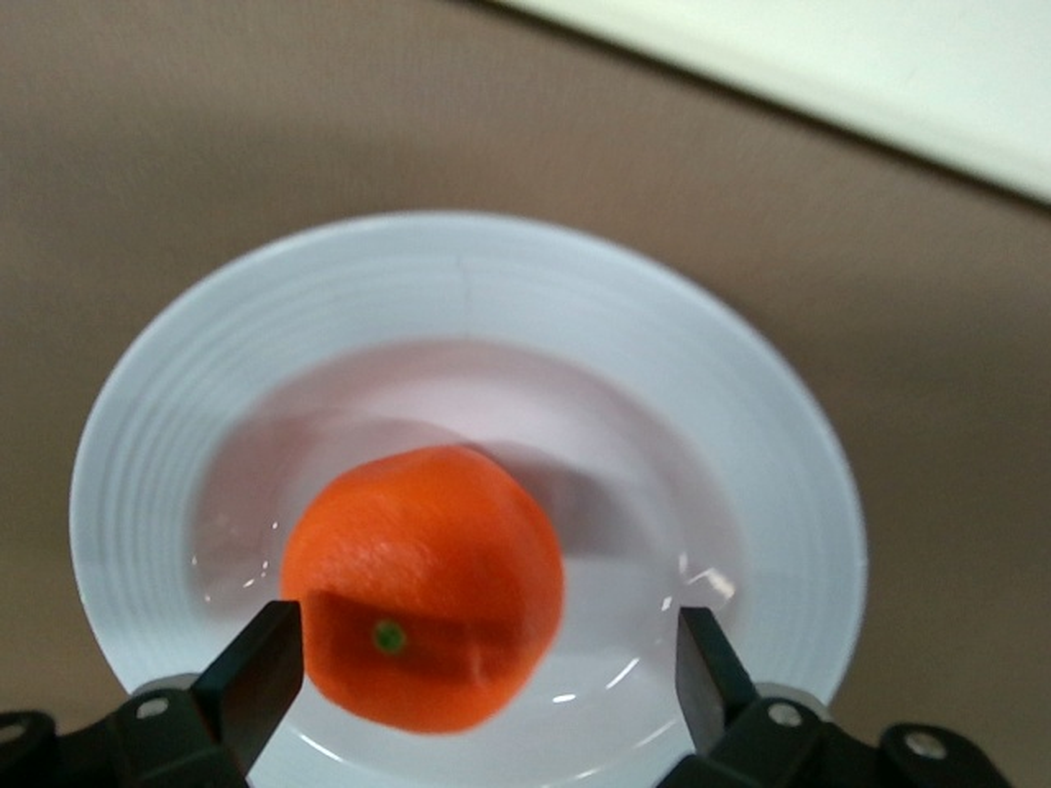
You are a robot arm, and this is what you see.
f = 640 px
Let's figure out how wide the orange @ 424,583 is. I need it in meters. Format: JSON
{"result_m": 0.07}
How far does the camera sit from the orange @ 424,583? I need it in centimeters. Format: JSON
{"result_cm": 14}
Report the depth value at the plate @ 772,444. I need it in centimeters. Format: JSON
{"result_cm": 16}
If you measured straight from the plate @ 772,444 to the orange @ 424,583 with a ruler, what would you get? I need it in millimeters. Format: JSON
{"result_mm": 92}
